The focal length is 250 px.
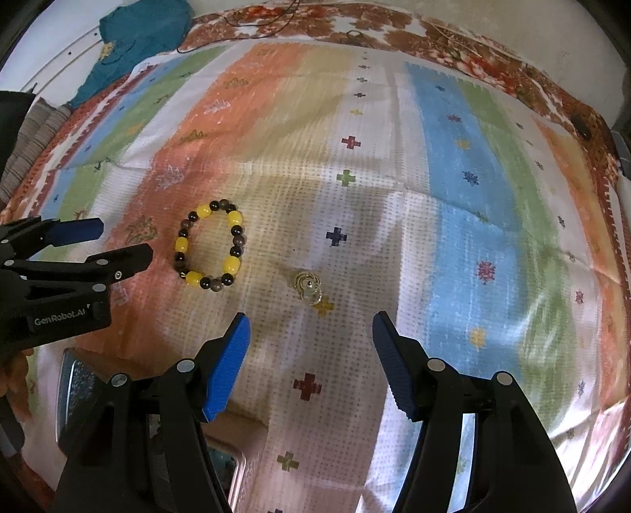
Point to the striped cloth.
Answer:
(448,165)

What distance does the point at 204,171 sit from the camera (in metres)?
0.225

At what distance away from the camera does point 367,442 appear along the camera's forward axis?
4.68 inches

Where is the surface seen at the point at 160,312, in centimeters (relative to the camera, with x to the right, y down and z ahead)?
(-12.6, 4.5, 16.8)

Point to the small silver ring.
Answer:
(309, 287)

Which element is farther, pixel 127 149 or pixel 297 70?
pixel 297 70

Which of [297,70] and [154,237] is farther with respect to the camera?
[297,70]

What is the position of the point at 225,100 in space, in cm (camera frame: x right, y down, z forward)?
(-12.6, -21.8, 27.7)

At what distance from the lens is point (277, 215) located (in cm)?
20.1

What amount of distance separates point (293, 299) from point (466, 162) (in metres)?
0.248

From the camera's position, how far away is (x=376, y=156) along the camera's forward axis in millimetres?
225

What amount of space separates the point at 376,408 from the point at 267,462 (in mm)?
84

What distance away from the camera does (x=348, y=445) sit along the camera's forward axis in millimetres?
121

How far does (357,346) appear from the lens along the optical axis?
0.156m

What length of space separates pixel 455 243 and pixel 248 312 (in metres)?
0.178

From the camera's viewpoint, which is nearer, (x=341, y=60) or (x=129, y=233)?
(x=129, y=233)

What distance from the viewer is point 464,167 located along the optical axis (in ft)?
0.758

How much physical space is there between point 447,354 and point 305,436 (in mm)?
118

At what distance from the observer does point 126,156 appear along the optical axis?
236 millimetres
